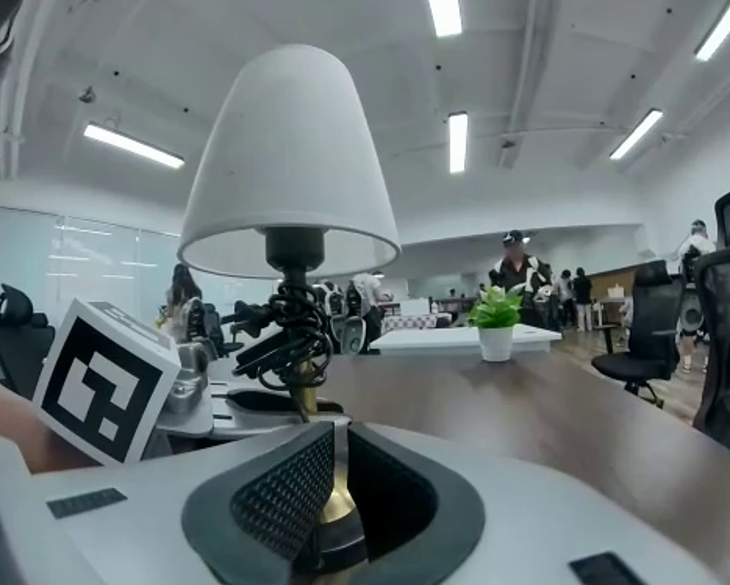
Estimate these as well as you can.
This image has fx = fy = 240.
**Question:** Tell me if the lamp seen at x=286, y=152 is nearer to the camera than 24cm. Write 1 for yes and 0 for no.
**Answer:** 1

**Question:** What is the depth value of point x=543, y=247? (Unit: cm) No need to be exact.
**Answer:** about 480cm

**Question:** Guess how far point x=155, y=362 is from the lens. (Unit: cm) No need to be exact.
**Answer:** about 8cm

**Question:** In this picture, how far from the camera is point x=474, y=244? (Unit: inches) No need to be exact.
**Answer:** about 197in

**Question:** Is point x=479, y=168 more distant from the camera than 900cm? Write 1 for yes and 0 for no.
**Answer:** 0

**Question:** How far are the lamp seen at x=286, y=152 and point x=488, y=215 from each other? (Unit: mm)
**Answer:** about 4690mm

